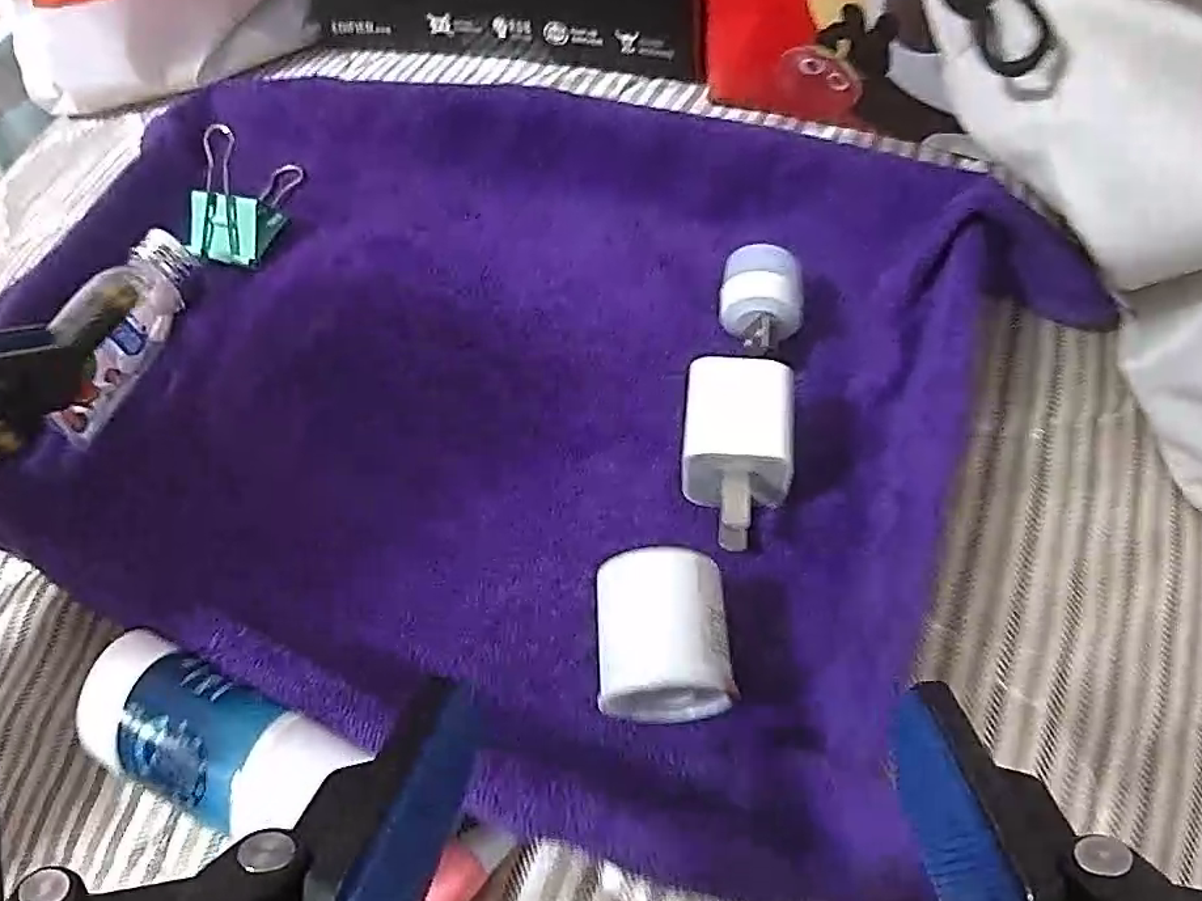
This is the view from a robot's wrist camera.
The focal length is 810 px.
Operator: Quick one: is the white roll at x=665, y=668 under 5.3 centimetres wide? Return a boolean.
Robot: true
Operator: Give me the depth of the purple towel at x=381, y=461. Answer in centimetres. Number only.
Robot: 22.1
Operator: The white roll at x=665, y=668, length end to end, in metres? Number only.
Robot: 0.039
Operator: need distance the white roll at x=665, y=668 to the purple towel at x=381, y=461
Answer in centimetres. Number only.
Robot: 11.2
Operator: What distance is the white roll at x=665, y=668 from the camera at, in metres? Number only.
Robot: 0.161
